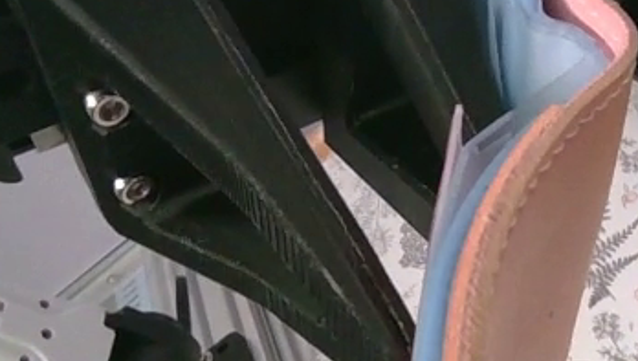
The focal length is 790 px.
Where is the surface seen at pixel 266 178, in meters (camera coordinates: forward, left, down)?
(0.106, 0.006, 0.000)

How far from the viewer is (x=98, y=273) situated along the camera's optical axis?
80.9cm

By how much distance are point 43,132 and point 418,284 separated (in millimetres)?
430

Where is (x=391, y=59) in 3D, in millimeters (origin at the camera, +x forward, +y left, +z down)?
(128, -12, -19)

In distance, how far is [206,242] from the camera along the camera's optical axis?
0.452 feet

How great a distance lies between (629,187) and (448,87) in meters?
0.42

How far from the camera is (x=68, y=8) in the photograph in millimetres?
109

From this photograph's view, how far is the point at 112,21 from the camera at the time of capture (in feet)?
0.36

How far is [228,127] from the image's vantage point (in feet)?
0.35

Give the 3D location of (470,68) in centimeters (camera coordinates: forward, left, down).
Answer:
(11.8, -2.3, -1.7)

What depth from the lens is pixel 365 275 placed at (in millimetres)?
104

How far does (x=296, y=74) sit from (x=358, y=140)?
0.02 metres

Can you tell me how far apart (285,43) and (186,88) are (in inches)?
2.05

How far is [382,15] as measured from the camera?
0.13 m

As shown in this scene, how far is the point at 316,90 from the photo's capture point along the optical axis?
0.553 ft

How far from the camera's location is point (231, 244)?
0.445ft

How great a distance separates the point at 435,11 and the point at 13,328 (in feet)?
1.22

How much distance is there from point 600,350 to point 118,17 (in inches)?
15.90
